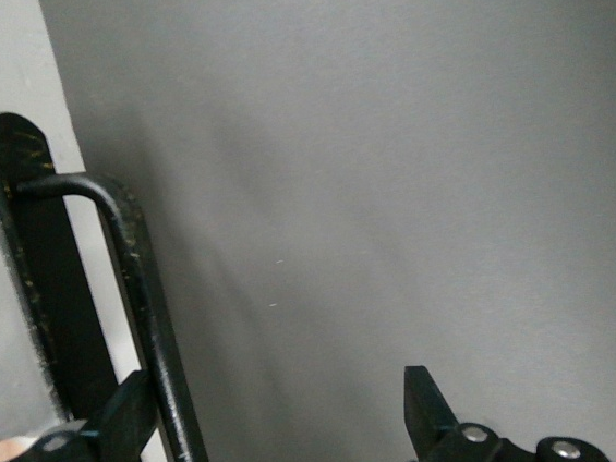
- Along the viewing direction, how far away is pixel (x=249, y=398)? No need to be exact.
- around 32 centimeters
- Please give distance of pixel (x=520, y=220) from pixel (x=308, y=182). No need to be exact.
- around 14 centimeters
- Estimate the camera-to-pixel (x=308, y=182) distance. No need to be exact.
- around 28 centimeters
